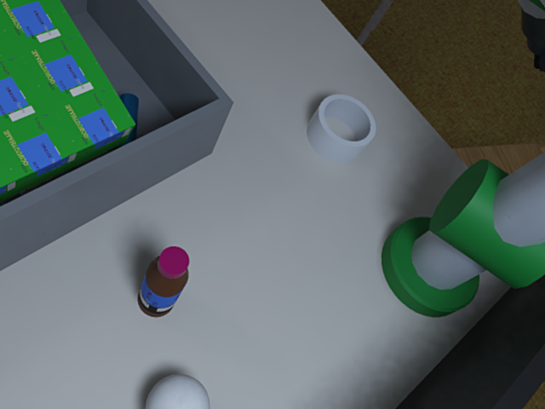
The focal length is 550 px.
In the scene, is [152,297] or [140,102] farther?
[140,102]

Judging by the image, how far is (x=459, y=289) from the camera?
2.496 feet

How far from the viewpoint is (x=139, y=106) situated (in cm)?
76.6

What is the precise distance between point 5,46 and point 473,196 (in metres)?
0.525

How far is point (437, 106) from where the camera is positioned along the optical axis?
237.6 centimetres

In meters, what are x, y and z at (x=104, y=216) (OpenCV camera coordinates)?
(-0.208, 0.014, 0.681)

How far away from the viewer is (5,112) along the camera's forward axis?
0.557 m

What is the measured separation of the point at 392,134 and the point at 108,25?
0.469 meters

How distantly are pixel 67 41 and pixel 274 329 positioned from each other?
0.412 m

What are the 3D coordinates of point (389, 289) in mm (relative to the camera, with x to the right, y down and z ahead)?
(163, 118, 766)

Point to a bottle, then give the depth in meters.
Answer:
(163, 282), 0.558 meters

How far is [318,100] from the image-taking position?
2.899 ft

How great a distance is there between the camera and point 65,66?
59.4 centimetres

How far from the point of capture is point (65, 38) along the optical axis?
23.65 inches

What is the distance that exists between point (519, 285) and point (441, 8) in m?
2.380

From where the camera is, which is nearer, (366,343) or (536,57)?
(366,343)

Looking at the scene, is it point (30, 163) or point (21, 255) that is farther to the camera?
point (21, 255)

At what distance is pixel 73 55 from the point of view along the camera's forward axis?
60.1 cm
